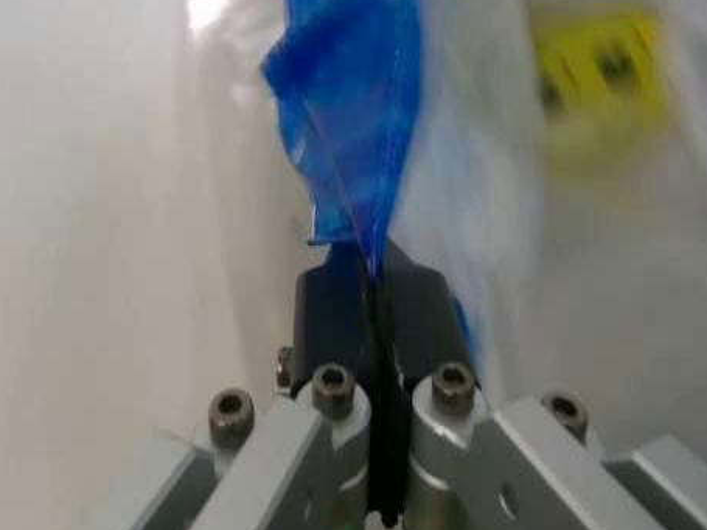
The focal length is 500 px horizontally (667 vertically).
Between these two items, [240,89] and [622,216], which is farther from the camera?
[622,216]

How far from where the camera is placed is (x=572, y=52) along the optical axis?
0.331 m

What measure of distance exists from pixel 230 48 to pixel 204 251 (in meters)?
0.122

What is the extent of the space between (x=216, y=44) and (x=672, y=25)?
0.289 meters

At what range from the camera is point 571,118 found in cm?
34.3

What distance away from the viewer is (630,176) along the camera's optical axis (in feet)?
1.184

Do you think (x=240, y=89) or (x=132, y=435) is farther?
(x=132, y=435)

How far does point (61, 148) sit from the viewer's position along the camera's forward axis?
1.050 feet

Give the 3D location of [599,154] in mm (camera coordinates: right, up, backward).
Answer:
(166, 56, -353)

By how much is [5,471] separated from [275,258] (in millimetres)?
257

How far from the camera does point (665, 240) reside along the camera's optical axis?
1.236 feet

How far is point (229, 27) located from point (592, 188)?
0.842 ft

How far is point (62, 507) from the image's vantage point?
0.401 meters

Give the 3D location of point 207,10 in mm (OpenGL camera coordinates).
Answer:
(-96, 125, -320)

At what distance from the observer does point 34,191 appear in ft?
1.060

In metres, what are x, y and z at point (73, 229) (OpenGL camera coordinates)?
(-0.196, 0.019, -0.338)

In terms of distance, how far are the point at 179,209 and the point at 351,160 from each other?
26.4cm

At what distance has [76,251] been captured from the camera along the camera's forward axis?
1.124ft

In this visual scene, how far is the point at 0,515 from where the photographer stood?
1.268ft

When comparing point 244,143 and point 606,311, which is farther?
point 606,311

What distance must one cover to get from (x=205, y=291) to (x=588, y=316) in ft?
0.940
